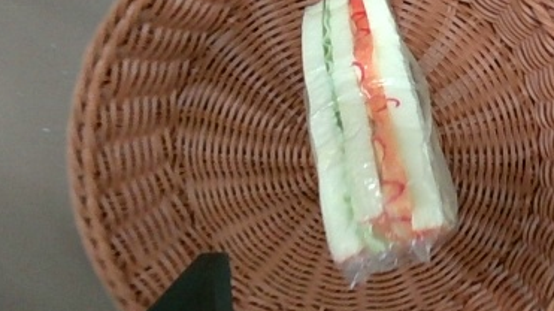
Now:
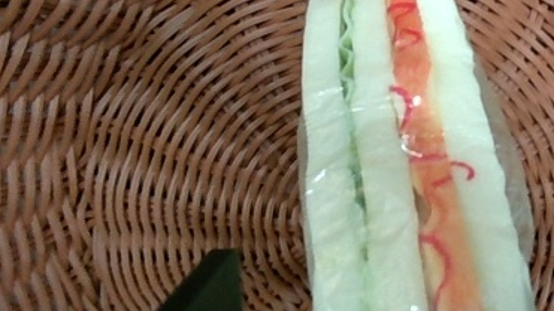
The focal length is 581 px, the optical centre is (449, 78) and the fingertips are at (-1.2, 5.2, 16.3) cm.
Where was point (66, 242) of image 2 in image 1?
[170, 189]
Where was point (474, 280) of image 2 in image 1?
[398, 154]
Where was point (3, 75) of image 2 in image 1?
[127, 84]
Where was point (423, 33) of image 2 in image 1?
[370, 29]
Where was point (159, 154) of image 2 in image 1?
[221, 126]
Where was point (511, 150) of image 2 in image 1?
[424, 90]
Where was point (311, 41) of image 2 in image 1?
[306, 41]
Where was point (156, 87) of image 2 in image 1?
[214, 83]
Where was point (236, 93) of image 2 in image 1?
[265, 80]
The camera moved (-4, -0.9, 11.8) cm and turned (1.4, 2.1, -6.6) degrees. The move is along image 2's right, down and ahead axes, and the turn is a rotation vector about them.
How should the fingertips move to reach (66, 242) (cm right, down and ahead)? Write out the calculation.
In image 1: (170, 189)
Lens distortion: small
With the camera's turn undone = (170, 189) rotated by (-1.4, -2.1, 6.6) degrees = (130, 171)
Parallax in y = 171 - 242 = -71 px
Pixels from centre = 171 - 78 = 93 px
Depth = (focal length * move down - pixels from centre * move ahead) / parallax = (581 * (-0.9) - 93 * 11.8) / (-71) = (-522.9 - 1097.4) / (-71) = -1620.3 / (-71) = 22.8 cm
Right of the camera ~ -15.2 cm
Down from the camera ~ 6.5 cm
Offset = (right, down, depth) - fingertips = (-15.2, 6.5, 22.8) - (-1.2, 5.2, 16.3) = (-14.0, 1.3, 6.5) cm
If I closed now, would that point be between the fingertips? no
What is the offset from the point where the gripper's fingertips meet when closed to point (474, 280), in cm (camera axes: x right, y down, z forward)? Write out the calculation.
In image 1: (398, 154)
Lens distortion: small
With the camera's turn undone = (398, 154) rotated by (-1.4, -2.1, 6.6) degrees = (367, 161)
Parallax in y = 161 - 280 = -119 px
Pixels from centre = 161 - 78 = 83 px
Depth = (focal length * move down - pixels from centre * move ahead) / parallax = (581 * (-0.9) - 83 * 11.8) / (-119) = (-522.9 - 979.4) / (-119) = -1502.3 / (-119) = 12.6 cm
Right of the camera = (x - centre x) * depth / focal length = (474 - 449) * 12.6 / 581 = 0.5 cm
Down from the camera = (y - centre y) * depth / focal length = (280 - 78) * 12.6 / 581 = 4.4 cm
Offset = (right, down, depth) - fingertips = (0.5, 4.4, 12.6) - (-1.2, 5.2, 16.3) = (1.7, -0.8, -3.7) cm
If I closed now, would that point be between the fingertips? maybe
